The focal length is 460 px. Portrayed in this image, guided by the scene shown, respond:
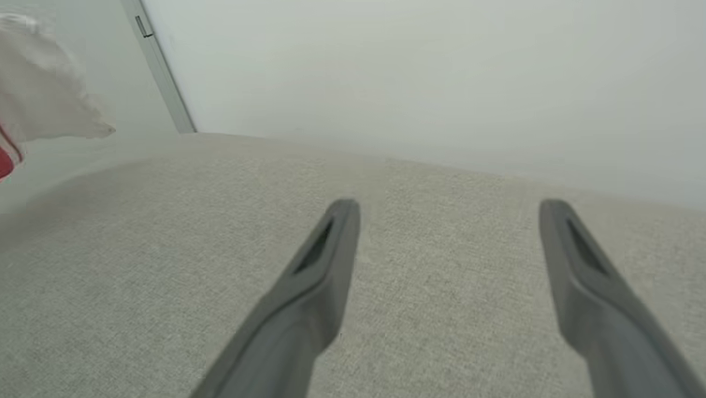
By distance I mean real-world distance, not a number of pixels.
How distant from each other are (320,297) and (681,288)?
0.824ft

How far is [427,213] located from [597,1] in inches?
10.73

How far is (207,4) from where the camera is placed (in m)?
0.74

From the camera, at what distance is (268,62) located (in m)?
0.72

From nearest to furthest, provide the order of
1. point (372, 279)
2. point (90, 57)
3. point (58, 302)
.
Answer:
point (372, 279) < point (58, 302) < point (90, 57)

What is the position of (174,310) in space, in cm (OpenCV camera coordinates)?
(-11.0, 7.0, 31.5)

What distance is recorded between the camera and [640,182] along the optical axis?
17.99 inches

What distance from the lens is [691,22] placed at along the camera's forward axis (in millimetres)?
357

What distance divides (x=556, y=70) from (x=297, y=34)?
368 mm

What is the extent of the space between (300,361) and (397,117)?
567 mm

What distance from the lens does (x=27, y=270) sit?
40.0 centimetres

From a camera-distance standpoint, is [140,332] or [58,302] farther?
[58,302]

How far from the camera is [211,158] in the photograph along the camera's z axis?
0.54 m

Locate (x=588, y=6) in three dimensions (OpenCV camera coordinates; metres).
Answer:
(0.229, -0.190, 0.406)

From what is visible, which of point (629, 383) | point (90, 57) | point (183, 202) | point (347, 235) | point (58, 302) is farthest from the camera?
point (90, 57)

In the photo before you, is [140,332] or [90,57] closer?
[140,332]

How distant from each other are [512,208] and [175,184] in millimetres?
330

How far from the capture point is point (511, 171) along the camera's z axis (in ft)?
1.81

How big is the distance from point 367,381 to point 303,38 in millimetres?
532

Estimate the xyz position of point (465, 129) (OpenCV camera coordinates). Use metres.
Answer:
(0.143, -0.089, 0.566)

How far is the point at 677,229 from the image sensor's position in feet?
0.94

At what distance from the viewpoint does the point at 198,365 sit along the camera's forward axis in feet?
0.89

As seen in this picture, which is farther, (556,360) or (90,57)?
(90,57)
